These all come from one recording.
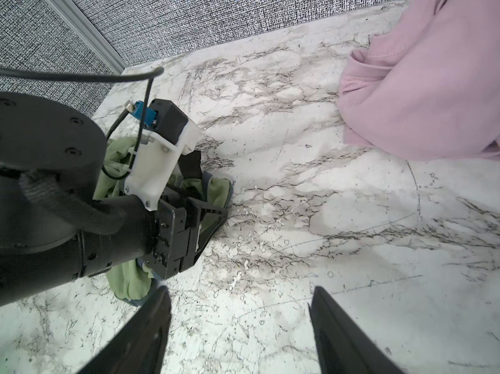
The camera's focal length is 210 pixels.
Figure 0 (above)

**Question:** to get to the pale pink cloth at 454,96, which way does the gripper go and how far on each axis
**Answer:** right: 17.9 centimetres, up: 6.6 centimetres, forward: 12.1 centimetres

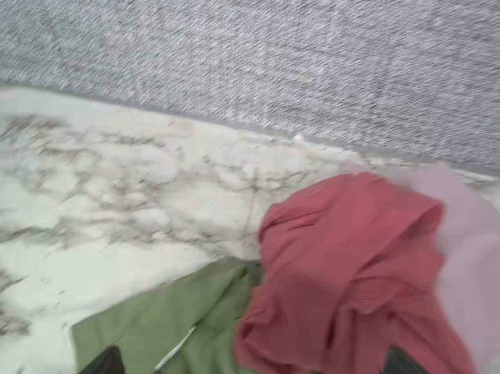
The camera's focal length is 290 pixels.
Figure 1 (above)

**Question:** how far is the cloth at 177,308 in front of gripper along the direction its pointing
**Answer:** 12.7 centimetres

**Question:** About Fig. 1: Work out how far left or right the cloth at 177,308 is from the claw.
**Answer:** left: 6.8 centimetres

